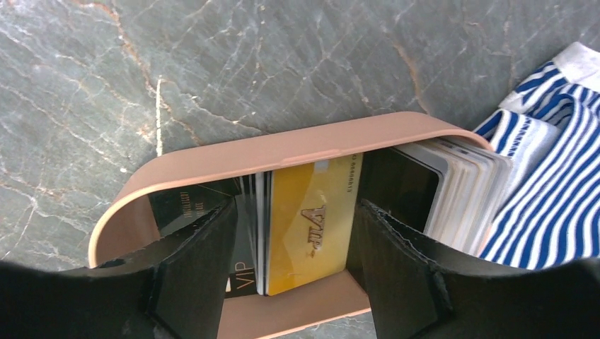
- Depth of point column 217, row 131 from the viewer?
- approx. 15.3 cm
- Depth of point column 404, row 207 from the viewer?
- approx. 14.2 cm
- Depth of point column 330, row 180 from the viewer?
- approx. 15.9 cm
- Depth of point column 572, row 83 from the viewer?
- approx. 16.2 cm
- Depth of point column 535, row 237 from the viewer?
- approx. 18.7 cm
